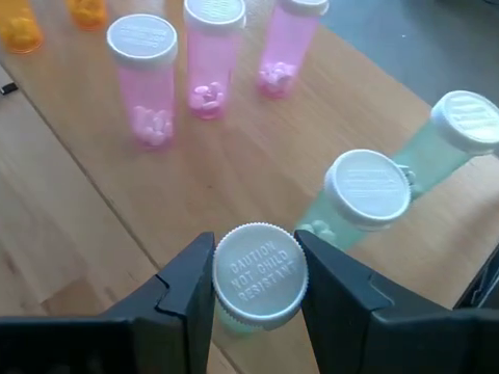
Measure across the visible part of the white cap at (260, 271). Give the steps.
True size ≈ 2.6 cm
Edge pixels: (249, 325), (270, 224)
Size in pixels = √((270 − 249)² + (325 − 224)²) = 103 px
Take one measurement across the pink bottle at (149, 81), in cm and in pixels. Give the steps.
True size ≈ 2.3 cm
Edge pixels: (119, 81), (174, 81)
Size in pixels = 174 − 119 = 55 px
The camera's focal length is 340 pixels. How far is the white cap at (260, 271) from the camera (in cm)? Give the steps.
Distance = focal length × true size ÷ size in pixels = 340 × 2.6 ÷ 103 = 8.6 cm
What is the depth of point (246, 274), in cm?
8.6
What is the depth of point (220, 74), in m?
0.164
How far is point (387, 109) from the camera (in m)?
0.214
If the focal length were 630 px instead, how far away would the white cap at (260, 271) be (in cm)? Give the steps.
Distance = focal length × true size ÷ size in pixels = 630 × 2.6 ÷ 103 = 15.9 cm
